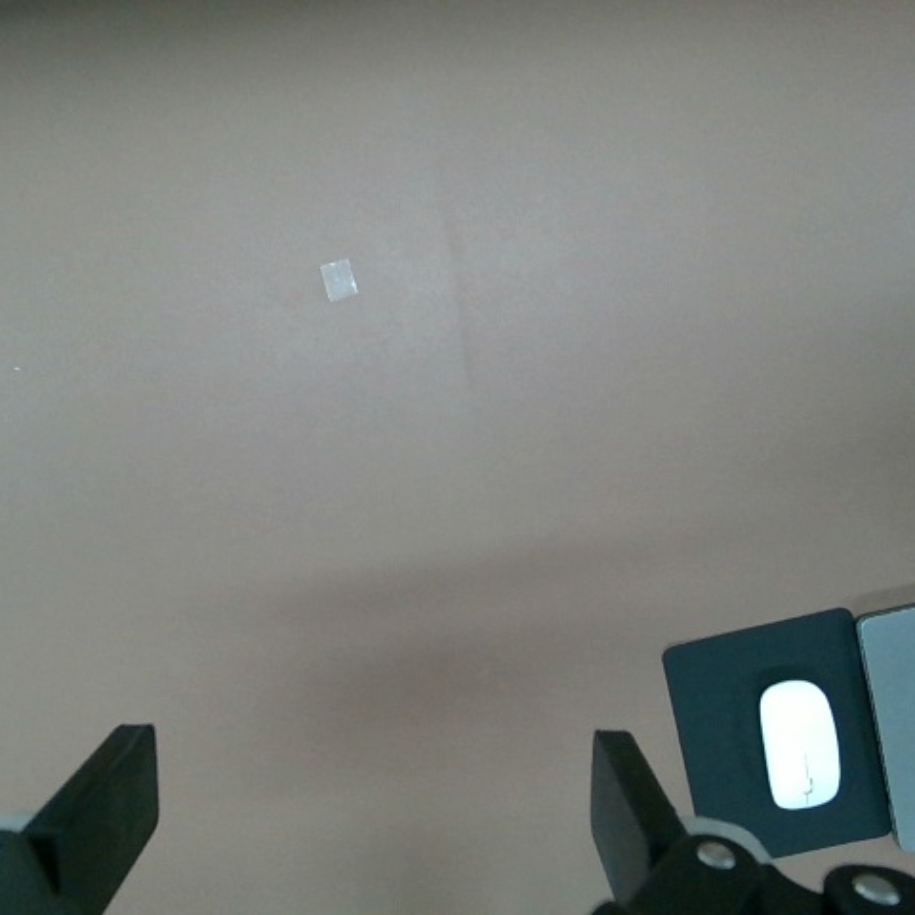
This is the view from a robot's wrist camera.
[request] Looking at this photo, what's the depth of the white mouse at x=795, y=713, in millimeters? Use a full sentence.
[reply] The white mouse at x=795, y=713 sits 614 millimeters from the camera.
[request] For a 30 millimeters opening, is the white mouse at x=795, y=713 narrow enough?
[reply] No.
